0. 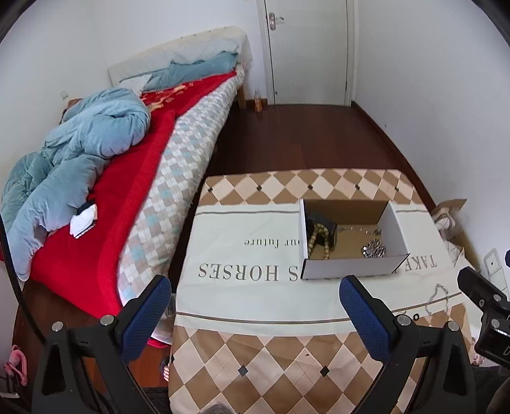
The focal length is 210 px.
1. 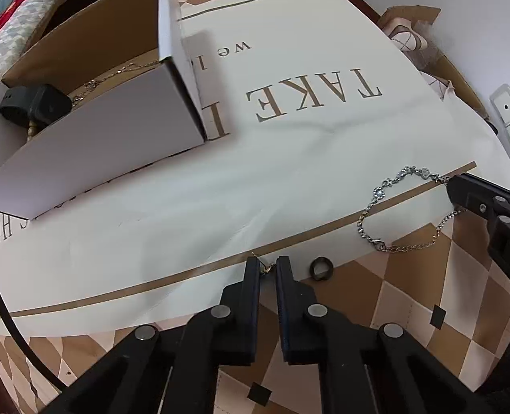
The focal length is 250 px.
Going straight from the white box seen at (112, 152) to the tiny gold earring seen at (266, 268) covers 0.11 meters.
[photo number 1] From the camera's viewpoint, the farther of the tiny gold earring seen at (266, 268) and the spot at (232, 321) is the tiny gold earring seen at (266, 268).
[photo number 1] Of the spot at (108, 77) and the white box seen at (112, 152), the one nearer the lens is the white box seen at (112, 152).
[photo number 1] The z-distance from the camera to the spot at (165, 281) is 0.13 meters.
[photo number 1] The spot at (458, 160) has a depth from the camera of 0.14 meters.
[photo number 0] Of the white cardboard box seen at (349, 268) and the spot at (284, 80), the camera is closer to the white cardboard box seen at (349, 268).
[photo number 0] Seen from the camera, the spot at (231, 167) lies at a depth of 1.31 meters.
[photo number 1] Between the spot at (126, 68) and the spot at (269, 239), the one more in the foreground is the spot at (269, 239).
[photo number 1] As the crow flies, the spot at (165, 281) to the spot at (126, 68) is 0.18 meters.
